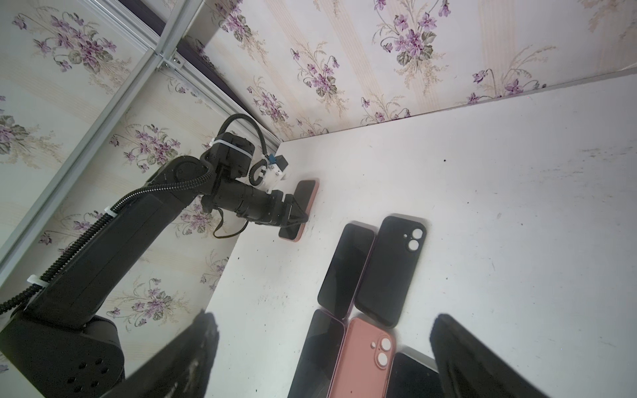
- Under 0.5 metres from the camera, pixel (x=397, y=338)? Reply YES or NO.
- YES.
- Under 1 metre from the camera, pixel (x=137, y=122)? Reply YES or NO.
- YES.
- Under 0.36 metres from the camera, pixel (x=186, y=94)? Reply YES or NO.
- NO.
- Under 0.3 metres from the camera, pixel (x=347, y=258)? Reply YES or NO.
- NO.
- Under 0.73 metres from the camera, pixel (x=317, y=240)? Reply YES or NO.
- YES.
